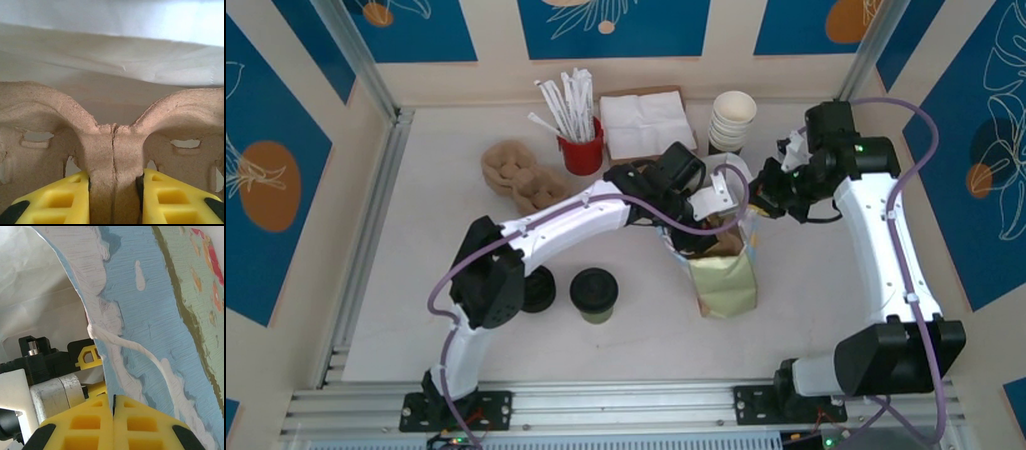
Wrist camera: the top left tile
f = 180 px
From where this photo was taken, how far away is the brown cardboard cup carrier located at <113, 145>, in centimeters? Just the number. 8.0
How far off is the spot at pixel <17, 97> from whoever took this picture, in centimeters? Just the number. 8.0
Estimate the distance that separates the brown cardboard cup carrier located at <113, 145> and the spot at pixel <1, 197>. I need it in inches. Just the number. 3.2
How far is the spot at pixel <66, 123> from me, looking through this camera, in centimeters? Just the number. 9.0
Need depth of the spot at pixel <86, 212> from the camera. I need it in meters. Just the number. 0.063
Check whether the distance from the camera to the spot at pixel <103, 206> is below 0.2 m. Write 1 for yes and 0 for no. 1
